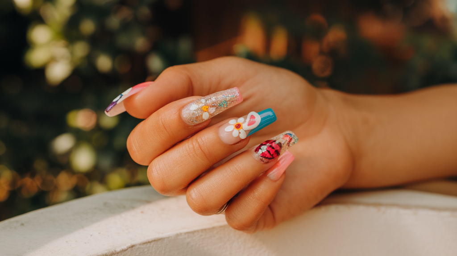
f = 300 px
> What's the depth of the teal blue nail at pixel column 264, row 120 in this frame? Answer in a sentence.
In camera coordinates, the teal blue nail at pixel column 264, row 120 has a depth of 0.129 meters.
> Longest visible extent of the long acrylic nail at pixel column 210, row 105? Answer in a sentence.
Measured along its longest side, the long acrylic nail at pixel column 210, row 105 is about 0.026 meters.
